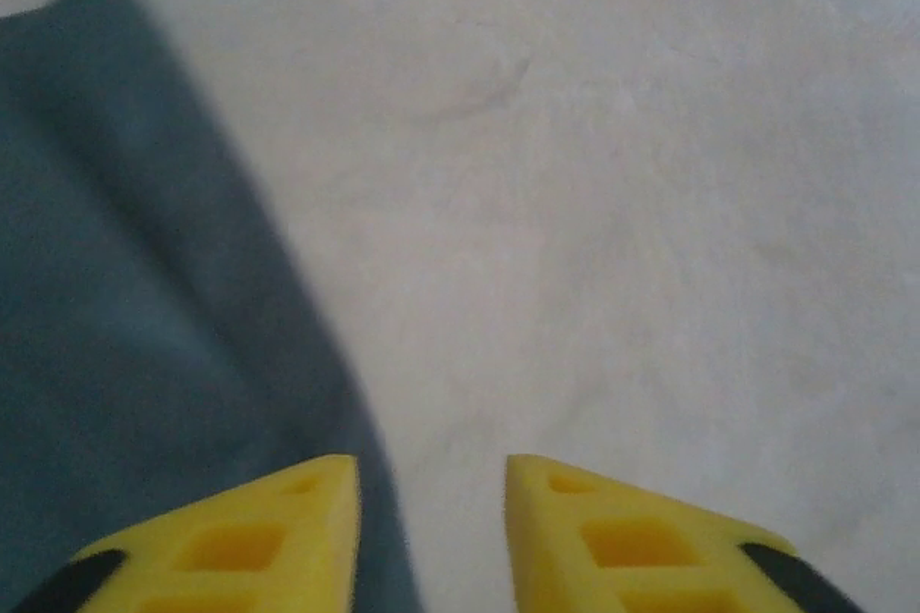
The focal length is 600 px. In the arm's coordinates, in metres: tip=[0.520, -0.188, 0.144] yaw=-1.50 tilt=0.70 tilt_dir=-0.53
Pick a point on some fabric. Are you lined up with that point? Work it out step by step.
Fabric: pixel (146, 361)
Spot straight below the gripper: (278, 404)
Offset right in the picture ≈ -0.040 m
Offset up in the picture ≈ 0.015 m
Picture right, in the arm's axes = (cos(yaw), sin(yaw)) = (cos(-1.50), sin(-1.50)) = (0.071, -0.997)
Picture up, in the arm's axes = (-sin(yaw), cos(yaw)) = (0.997, 0.071)
Move = offset right × picture right + offset up × picture up = -0.040 × (0.071, -0.997) + 0.015 × (0.997, 0.071) = (0.012, 0.041) m
New position = tip + move = (0.520, -0.188) + (0.012, 0.041) = (0.532, -0.147) m
Length of the move = √(0.012² + 0.041²) = 0.043 m
Lined up (within 0.02 m)? 0.043 ≥ 0.02, so no
